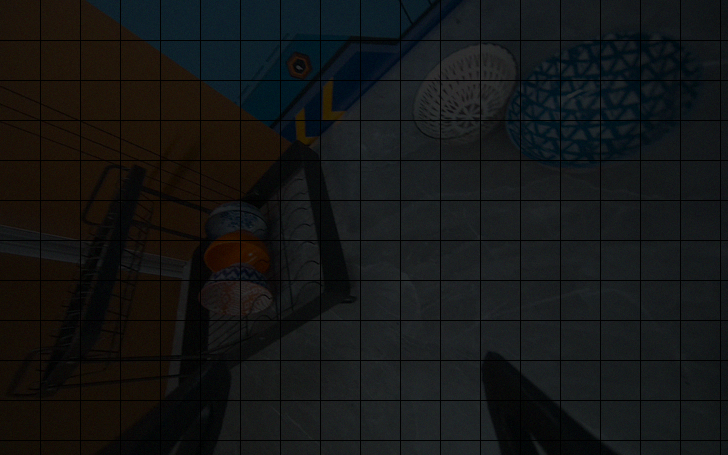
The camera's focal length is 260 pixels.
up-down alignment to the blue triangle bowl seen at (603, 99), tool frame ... Up: 3.0 in
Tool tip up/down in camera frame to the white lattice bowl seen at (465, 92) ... Up
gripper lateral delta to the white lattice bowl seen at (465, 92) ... Right: 5.8 in
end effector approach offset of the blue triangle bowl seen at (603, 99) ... 7.8 in
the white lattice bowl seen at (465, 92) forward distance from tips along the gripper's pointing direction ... 11.9 in
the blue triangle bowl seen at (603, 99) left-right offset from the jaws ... Right: 9.3 in
